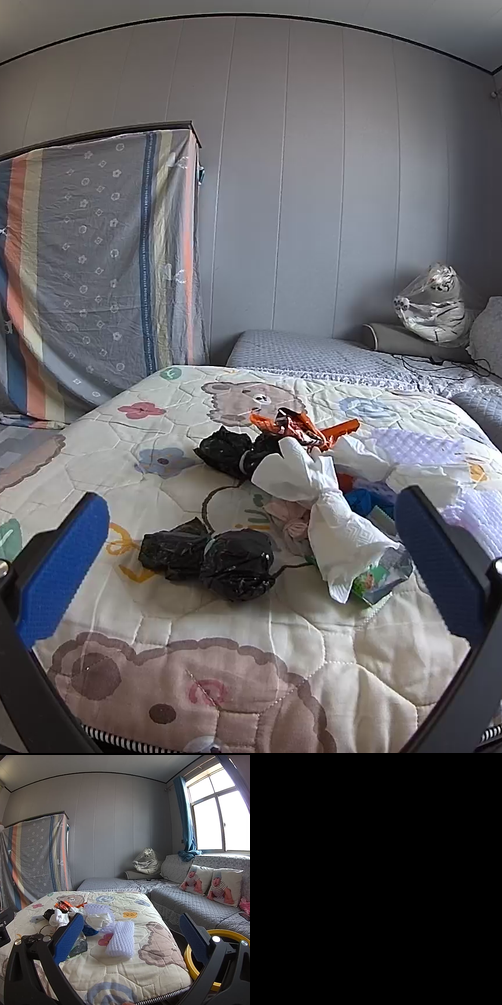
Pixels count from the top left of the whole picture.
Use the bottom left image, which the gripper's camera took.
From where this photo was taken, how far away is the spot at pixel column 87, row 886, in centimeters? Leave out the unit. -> 157.4
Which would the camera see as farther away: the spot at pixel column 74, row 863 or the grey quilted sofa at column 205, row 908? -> spot at pixel column 74, row 863
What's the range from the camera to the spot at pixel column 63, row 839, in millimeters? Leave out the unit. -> 1596
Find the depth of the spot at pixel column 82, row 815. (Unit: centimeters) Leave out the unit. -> 202.4
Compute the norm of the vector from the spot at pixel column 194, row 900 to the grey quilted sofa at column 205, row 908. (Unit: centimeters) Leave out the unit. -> 23.9
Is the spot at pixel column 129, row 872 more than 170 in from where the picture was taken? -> no
